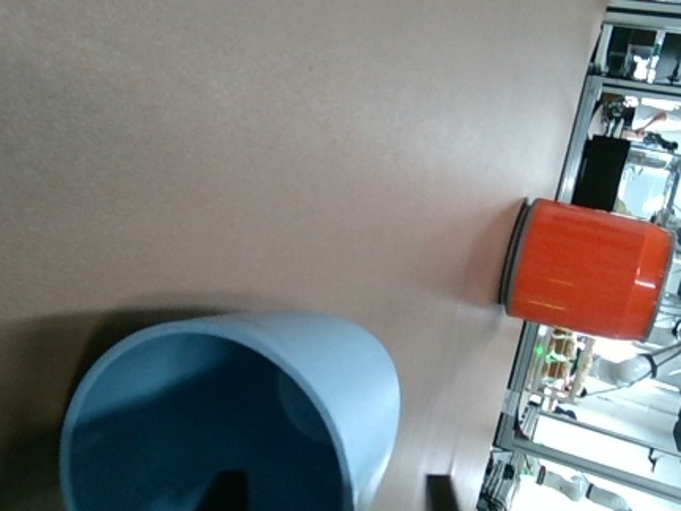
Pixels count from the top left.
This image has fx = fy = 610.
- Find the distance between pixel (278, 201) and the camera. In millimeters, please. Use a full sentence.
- Seen from the camera, pixel (278, 201) lies at a depth of 229 millimeters.
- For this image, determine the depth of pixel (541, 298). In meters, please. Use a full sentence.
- The estimated depth of pixel (541, 298) from the camera is 0.846 meters.
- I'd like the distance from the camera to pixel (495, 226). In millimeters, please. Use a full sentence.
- The z-distance from the camera to pixel (495, 226) is 702 millimeters.
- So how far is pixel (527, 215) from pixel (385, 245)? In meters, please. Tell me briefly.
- Straight-line distance, pixel (527, 215) to pixel (385, 245): 0.581 meters.
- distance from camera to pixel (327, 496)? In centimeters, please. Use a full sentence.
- Pixel (327, 496) appears at a camera distance of 18.6 centimeters.
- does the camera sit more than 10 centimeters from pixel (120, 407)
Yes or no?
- Yes
